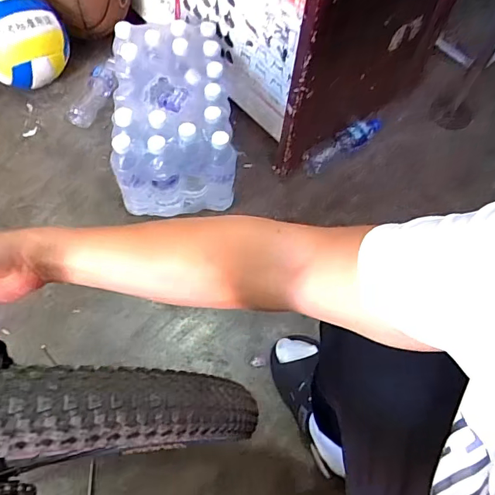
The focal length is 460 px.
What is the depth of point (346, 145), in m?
1.07
